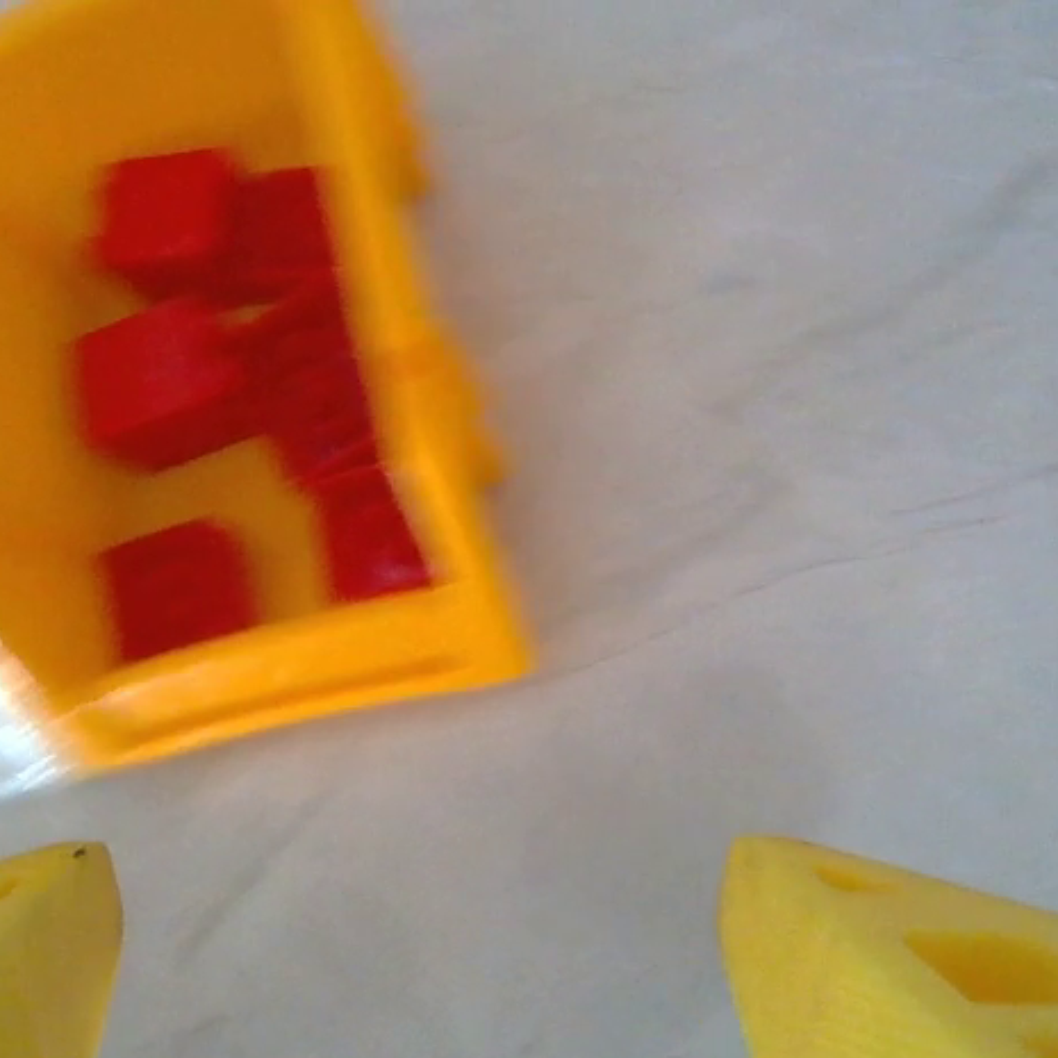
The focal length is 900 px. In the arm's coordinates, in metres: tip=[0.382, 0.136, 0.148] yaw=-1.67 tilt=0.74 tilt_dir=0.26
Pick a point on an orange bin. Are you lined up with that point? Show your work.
Orange bin: at (14, 112)
Going straight down, the gripper lands at: (581, 807)
Gap right in the image ≈ -0.126 m
Gap up in the image ≈ 0.174 m
Image right, in the arm's axes = (cos(yaw), sin(yaw)) = (cos(-1.67), sin(-1.67)) = (-0.099, -0.995)
Image up, in the arm's axes = (-sin(yaw), cos(yaw)) = (0.995, -0.099)
Move = gap right × image right + gap up × image up = -0.126 × (-0.099, -0.995) + 0.174 × (0.995, -0.099) = (0.186, 0.108) m
Goal = tip + move = (0.382, 0.136) + (0.186, 0.108) = (0.568, 0.244) m
Length of the move = √(0.186² + 0.108²) = 0.215 m
Lined up (within 0.02 m)? 0.215 ≥ 0.02, so no
